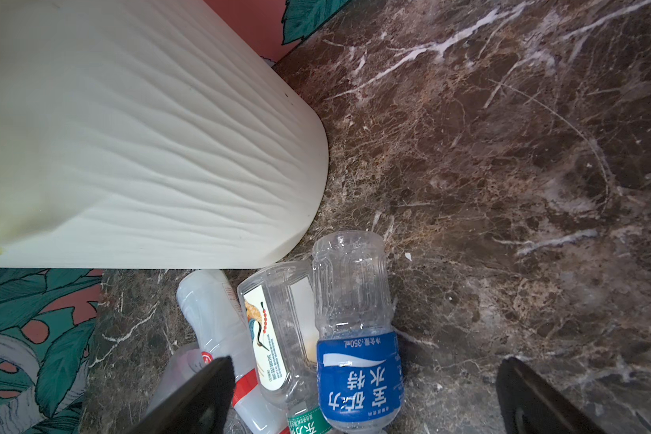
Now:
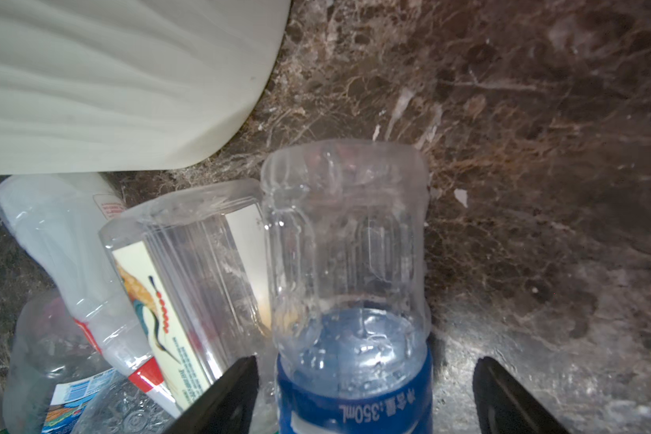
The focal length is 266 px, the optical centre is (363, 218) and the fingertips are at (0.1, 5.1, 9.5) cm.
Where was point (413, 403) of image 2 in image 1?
[379, 344]
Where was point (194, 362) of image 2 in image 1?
[277, 348]
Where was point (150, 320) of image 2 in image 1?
[256, 328]
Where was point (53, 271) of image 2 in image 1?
[196, 327]
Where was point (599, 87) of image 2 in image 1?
[453, 199]
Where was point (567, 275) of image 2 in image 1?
[462, 286]
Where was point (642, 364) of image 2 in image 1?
[509, 329]
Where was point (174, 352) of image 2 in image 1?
[266, 344]
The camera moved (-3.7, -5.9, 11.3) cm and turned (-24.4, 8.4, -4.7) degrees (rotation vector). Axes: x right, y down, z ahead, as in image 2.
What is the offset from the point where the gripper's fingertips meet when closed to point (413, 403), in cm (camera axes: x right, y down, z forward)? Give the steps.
Match in image 1: (379, 344)
Lens distortion: small
Corrected for the turn = (379, 344) rotated by (24.4, -8.4, 4.7) degrees = (335, 222)
Shift in y = 222 - 403 = -181 px
Pixels from centre = 222 - 218 = 4 px
Depth = (focal length * move down - pixels from centre * move ahead) / shift = (266 * (-5.9) - 4 * 11.3) / (-181) = (-1569.4 - 45.2) / (-181) = -1614.6 / (-181) = 8.9 cm
Right of the camera ≈ 1.7 cm
Down from the camera ≈ 5.8 cm
Offset = (right, down, depth) - fingertips = (1.7, 5.8, 8.9) - (0.1, 5.1, 9.5) = (1.6, 0.7, -0.6) cm
Between the fingers? yes
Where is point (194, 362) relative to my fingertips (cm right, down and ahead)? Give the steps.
Match in image 1: (277, 348)
Lens distortion: small
Corrected for the turn = (277, 348) rotated by (24.4, -8.4, 4.7) degrees = (237, 221)
Shift in y = 221 - 362 = -141 px
Pixels from centre = 221 - 218 = 3 px
Depth = (focal length * move down - pixels from centre * move ahead) / shift = (266 * (-5.9) - 3 * 11.3) / (-141) = (-1569.4 - 33.9) / (-141) = -1603.3 / (-141) = 11.4 cm
Right of the camera ≈ -7.3 cm
Down from the camera ≈ 5.8 cm
Offset = (right, down, depth) - fingertips = (-7.3, 5.8, 11.4) - (0.1, 5.1, 9.5) = (-7.4, 0.7, 1.9) cm
Between the fingers? no
